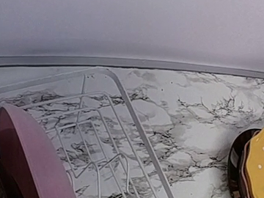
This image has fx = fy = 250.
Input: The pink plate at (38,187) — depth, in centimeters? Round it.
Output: Approx. 11 cm
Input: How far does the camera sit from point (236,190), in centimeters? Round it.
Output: Approx. 35 cm
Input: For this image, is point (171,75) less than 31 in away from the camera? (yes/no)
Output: Yes
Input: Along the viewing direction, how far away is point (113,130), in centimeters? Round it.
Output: Approx. 37 cm
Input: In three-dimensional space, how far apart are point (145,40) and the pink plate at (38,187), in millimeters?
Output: Approx. 389 mm
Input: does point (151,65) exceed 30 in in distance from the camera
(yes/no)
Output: No
